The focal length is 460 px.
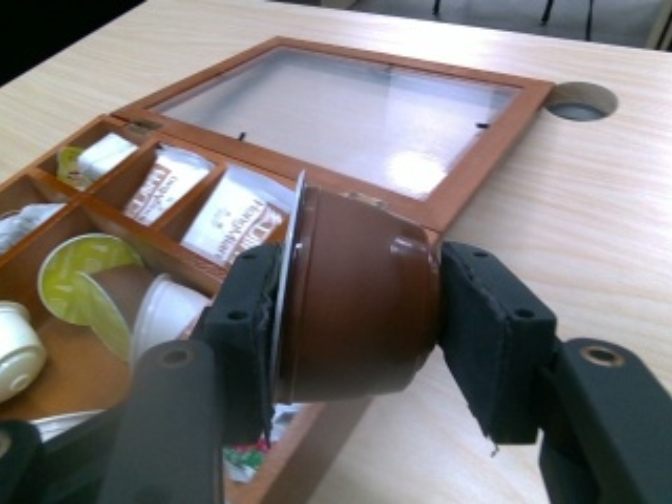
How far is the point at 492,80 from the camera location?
0.34 metres

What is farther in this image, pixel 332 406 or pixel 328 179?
pixel 328 179

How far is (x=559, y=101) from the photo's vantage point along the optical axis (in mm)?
354

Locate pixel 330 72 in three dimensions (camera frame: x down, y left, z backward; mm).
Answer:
(-158, 5, -400)

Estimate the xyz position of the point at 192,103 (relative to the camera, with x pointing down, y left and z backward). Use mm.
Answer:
(-116, 113, -354)

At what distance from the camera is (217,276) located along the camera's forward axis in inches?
8.17

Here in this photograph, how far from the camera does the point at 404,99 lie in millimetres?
356

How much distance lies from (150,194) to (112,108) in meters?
0.21

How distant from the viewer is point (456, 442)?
0.652 ft

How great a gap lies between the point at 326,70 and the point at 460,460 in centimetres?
33.0

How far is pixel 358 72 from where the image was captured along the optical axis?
0.39 metres

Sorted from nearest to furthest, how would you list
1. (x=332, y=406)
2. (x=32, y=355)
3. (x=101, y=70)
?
(x=332, y=406), (x=32, y=355), (x=101, y=70)

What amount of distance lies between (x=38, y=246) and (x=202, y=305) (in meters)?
0.11

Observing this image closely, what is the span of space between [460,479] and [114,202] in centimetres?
24.0

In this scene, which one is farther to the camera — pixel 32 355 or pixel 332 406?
pixel 32 355

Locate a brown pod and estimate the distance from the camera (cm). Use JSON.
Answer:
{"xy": [353, 301], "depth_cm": 8.5}

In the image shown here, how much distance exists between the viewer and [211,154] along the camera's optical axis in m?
0.27

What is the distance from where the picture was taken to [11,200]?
28.6 centimetres
